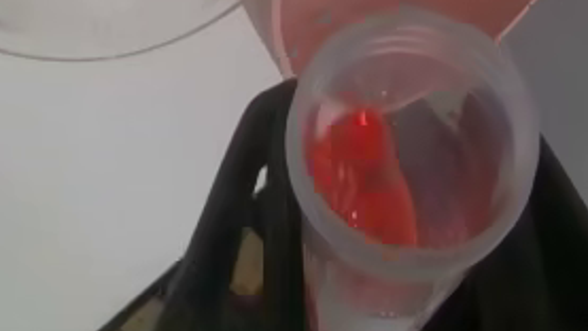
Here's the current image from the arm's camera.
Prompt: More than 210 mm between the camera and the spot at pixel x=92, y=238?
Response: yes

Prompt: What's the depth of the spot at pixel x=582, y=117 in this frame? Measure in mm.
Response: about 455 mm

Prompt: Find the depth of the spot at pixel x=9, y=287. Measure in mm.
Response: about 314 mm

Prompt: Distance between the spot at pixel x=226, y=126 and the spot at pixel x=52, y=323 please
Measure in mm.
Response: about 135 mm

Prompt: Give me the depth of the spot at pixel x=71, y=94. Measure in mm.
Response: about 258 mm

Prompt: Report the depth value at the spot at pixel x=226, y=126. Measure in mm.
Response: about 332 mm

